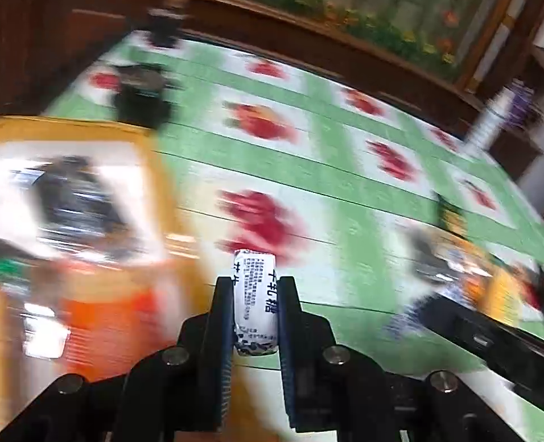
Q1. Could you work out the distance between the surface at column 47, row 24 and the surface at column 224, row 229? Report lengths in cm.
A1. 133.5

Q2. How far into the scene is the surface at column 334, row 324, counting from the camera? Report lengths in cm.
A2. 26.0

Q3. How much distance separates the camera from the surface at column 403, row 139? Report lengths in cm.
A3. 58.2

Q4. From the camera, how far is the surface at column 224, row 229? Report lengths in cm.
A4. 28.8

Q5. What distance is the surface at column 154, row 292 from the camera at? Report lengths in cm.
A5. 18.8

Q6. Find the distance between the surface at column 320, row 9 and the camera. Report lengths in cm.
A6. 116.5

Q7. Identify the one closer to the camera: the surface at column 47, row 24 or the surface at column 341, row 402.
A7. surface at column 341, row 402

